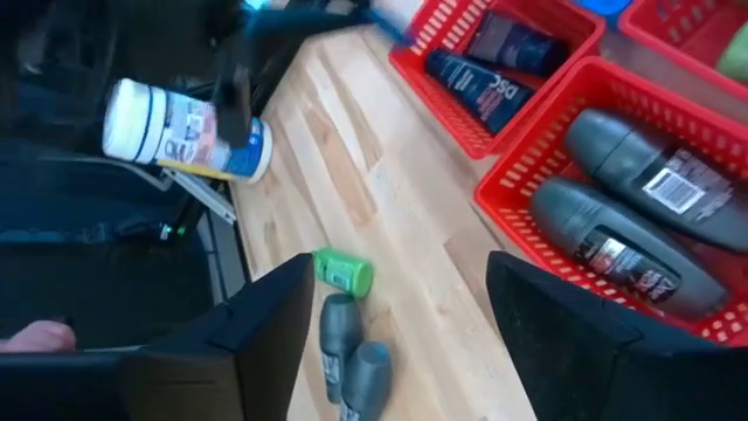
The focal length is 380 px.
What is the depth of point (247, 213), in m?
0.64
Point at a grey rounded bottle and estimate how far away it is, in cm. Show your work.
Pixel: (598, 232)
Opposite edges: (609, 281), (647, 220)
Size in pixels = √((647 - 609)² + (281 - 220)²) = 72 px
True size ≈ 4.1 cm
Depth = focal length × true size / size in pixels = 380 × 4.1 / 72 = 21.6 cm
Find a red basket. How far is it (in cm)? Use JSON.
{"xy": [445, 22], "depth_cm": 34.1}
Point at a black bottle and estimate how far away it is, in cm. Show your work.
Pixel: (652, 173)
Opposite edges: (645, 215), (682, 142)
Size in pixels = √((682 - 645)² + (215 - 142)²) = 82 px
True size ≈ 4.3 cm
Depth = focal length × true size / size in pixels = 380 × 4.3 / 82 = 19.9 cm
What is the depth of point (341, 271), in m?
0.40
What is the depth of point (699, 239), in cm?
20.4
